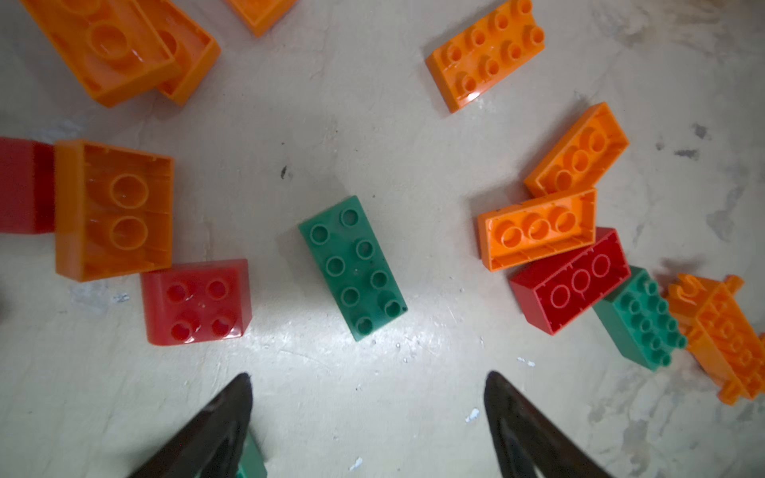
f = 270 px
Compute the distance along the gripper's forward axis from the finger tips to the green studded plastic brick seen at (x=338, y=234).
approx. 5.5 centimeters
Compute the distance along the gripper's forward axis from the finger tips to the orange brick seen at (x=112, y=183).
approx. 4.0 centimeters
how much do i slide the jaws over and up or down so they're lined up on the orange brick seen at (x=112, y=183)
left: 9.7 centimeters / up: 5.6 centimeters
